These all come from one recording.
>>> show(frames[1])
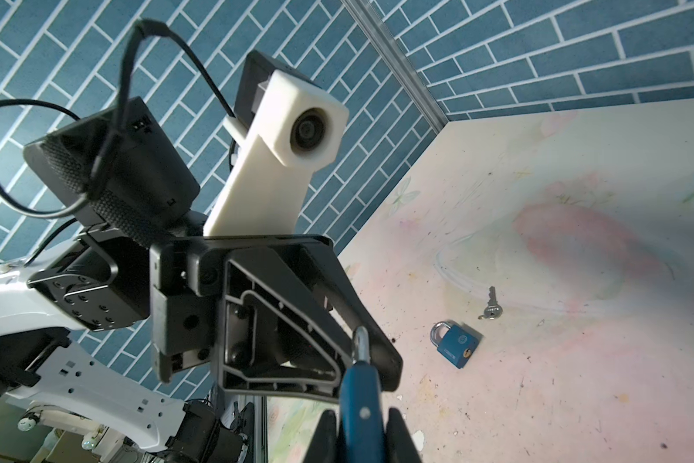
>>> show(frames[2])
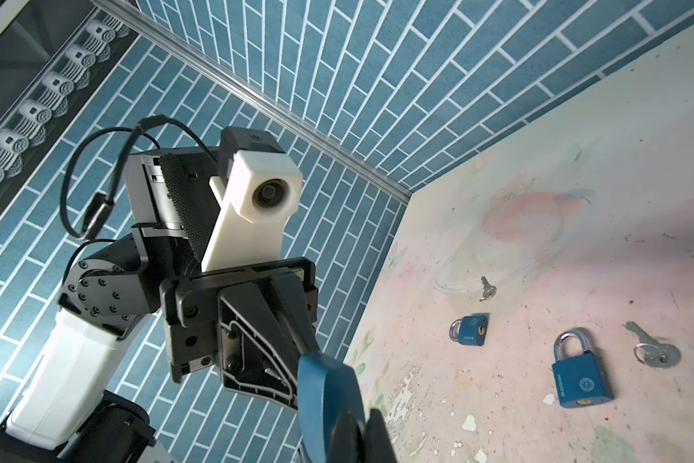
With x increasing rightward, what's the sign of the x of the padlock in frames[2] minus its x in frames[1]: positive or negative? positive
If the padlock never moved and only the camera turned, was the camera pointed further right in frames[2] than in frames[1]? no
